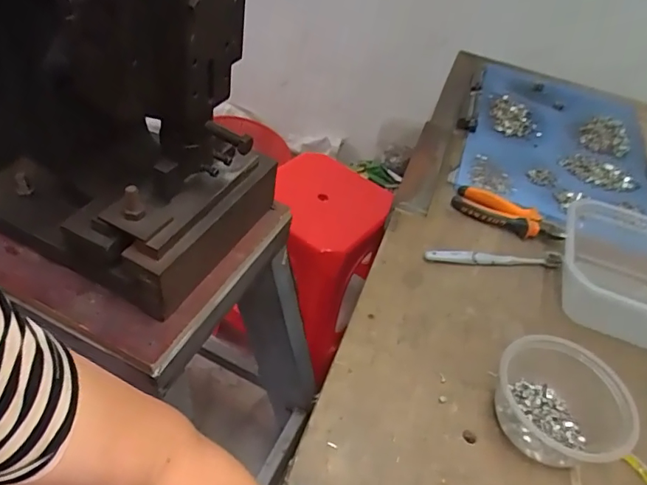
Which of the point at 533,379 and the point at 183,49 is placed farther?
the point at 533,379

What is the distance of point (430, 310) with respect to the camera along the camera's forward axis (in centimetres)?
54.3

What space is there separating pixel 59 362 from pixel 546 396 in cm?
42.0

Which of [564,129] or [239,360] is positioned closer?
[564,129]

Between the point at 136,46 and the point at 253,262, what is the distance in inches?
11.80

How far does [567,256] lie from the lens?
0.550 m

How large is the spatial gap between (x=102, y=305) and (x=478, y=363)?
0.396 m

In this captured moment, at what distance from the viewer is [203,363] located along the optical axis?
115.8 centimetres

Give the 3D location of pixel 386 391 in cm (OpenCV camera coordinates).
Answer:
(5.9, 14.0, 46.3)

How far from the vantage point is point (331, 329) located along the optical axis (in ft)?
3.597

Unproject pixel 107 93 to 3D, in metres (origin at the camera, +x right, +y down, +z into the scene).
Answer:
(-0.182, -0.125, 0.410)

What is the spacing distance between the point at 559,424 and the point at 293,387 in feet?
1.872

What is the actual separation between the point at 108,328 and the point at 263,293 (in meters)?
0.303

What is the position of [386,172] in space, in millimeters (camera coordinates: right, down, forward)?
(202, -222, 1571)

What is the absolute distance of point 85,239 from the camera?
491 millimetres

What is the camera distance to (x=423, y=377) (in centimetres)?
48.2

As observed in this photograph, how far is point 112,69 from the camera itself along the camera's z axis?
1.301ft

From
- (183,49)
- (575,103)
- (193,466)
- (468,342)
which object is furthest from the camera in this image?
(575,103)

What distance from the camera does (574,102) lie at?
37.22 inches

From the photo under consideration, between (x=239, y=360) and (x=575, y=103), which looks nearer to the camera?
(x=575, y=103)

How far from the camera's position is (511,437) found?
0.443 meters

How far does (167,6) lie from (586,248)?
556 mm

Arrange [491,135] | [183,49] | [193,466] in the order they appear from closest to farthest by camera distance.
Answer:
[193,466] < [183,49] < [491,135]
